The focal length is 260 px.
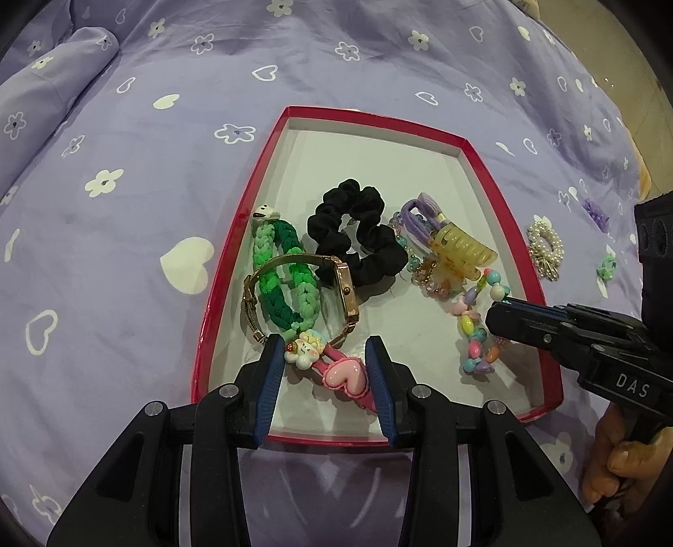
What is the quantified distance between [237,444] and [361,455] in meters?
0.072

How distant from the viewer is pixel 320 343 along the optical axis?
0.122 meters

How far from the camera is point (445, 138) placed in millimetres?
245

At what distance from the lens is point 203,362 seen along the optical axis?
0.354ft

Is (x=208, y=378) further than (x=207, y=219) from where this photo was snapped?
No

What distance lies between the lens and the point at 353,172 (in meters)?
0.219

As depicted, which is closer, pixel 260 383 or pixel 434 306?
pixel 260 383

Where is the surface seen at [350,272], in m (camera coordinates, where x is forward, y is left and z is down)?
(0.146, -0.014, -0.002)

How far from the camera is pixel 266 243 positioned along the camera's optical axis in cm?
15.9

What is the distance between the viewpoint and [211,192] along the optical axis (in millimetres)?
180

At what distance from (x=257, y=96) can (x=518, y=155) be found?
401 millimetres

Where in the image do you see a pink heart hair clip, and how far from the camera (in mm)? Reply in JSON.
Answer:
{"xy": [343, 374], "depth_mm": 115}

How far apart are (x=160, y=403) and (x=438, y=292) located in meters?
0.166

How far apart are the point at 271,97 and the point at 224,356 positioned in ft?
0.974

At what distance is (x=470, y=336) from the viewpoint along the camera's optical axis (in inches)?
5.66

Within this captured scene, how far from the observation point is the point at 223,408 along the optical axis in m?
0.069

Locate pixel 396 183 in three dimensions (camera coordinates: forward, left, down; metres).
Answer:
(0.219, -0.065, -0.085)

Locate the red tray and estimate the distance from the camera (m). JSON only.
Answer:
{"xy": [483, 168], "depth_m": 0.215}

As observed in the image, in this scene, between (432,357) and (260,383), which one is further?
(432,357)
